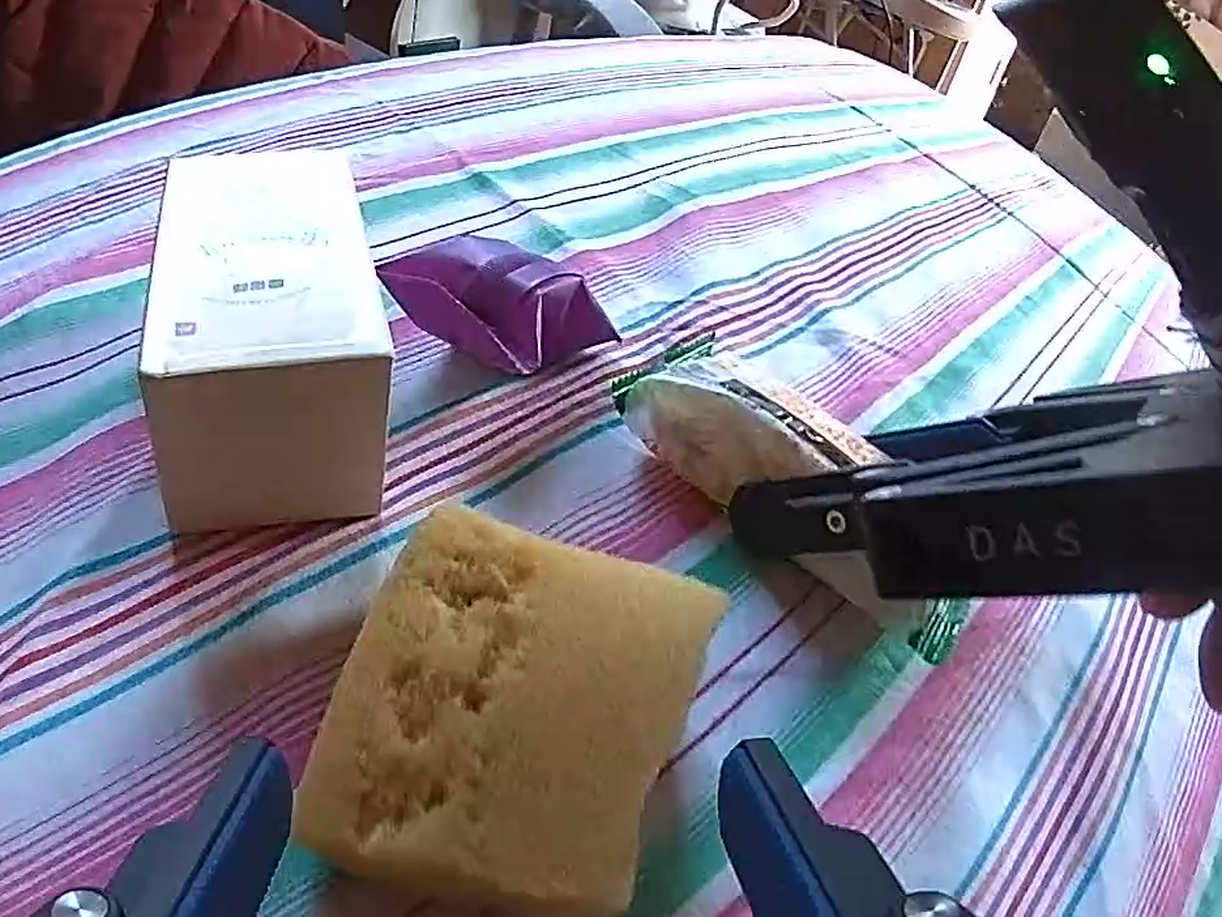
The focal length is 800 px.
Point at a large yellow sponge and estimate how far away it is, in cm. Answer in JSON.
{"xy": [517, 685], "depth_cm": 13.8}
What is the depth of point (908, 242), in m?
0.340
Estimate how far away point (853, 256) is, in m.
0.317
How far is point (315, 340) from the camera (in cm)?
15.4
